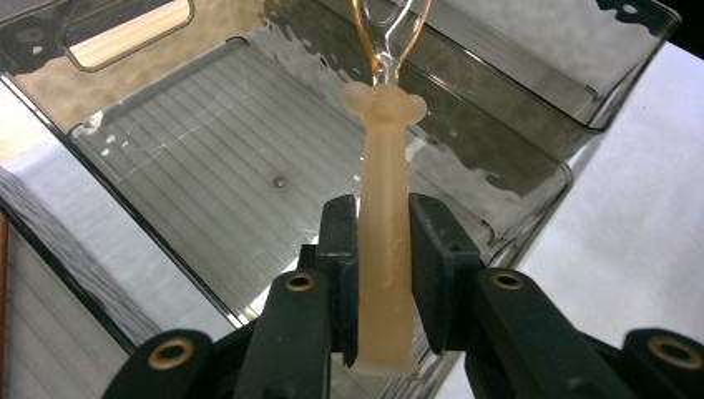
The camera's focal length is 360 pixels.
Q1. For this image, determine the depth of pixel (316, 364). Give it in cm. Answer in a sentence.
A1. Along the camera's viewing axis, pixel (316, 364) is 5.0 cm out.

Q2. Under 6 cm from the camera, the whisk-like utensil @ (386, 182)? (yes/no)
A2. No

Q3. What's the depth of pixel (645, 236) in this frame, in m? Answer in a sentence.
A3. Pixel (645, 236) appears at a camera distance of 0.252 m.

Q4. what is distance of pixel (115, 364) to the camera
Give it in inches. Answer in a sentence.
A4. In camera coordinates, pixel (115, 364) has a depth of 7.0 in.

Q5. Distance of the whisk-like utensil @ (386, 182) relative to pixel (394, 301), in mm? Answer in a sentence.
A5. The straight-line distance between pixel (394, 301) and the whisk-like utensil @ (386, 182) is 28 mm.

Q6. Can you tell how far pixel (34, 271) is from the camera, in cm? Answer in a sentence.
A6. The camera sees pixel (34, 271) at a depth of 19.5 cm.

